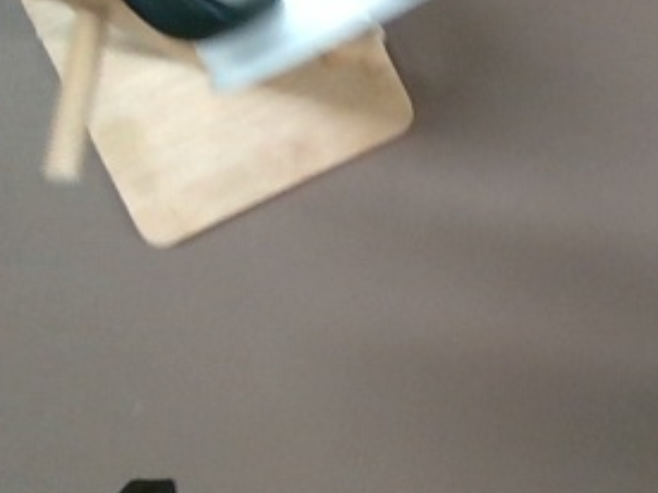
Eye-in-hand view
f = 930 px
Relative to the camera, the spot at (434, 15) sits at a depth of 20.1 inches.
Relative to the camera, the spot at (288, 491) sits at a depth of 21.2 inches.
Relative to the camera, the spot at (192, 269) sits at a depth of 21.0 inches.
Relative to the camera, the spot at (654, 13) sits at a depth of 19.8 inches.
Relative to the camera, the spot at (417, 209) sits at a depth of 20.5 inches.
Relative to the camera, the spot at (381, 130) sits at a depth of 20.2 inches.
